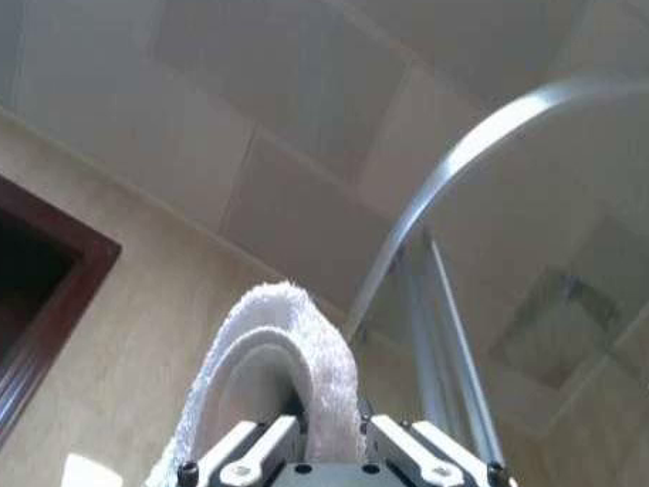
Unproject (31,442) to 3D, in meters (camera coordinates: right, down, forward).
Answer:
(-0.471, 0.240, 0.704)

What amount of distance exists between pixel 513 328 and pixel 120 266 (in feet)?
3.48

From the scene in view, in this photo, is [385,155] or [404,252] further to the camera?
[385,155]

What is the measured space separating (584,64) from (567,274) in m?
0.42

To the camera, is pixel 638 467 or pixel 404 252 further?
pixel 638 467

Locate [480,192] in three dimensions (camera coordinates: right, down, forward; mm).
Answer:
(396, -97, 1194)

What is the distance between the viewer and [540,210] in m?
1.21

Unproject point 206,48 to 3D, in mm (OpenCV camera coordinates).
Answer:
(-286, -352, 1105)

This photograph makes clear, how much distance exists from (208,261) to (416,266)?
1.985ft

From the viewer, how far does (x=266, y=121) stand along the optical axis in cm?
116.1

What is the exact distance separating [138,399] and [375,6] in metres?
0.81

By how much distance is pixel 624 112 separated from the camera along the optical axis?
1080 millimetres

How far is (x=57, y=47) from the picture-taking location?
1.11 m

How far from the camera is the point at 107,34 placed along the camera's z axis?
1.10m

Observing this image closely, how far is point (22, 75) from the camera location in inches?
44.67

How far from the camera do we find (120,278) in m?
1.01

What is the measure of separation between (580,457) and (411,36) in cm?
105.0

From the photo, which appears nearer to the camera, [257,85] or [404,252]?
[404,252]

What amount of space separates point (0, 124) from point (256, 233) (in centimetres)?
68.7

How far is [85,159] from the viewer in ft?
3.96

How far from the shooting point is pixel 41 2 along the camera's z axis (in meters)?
1.08
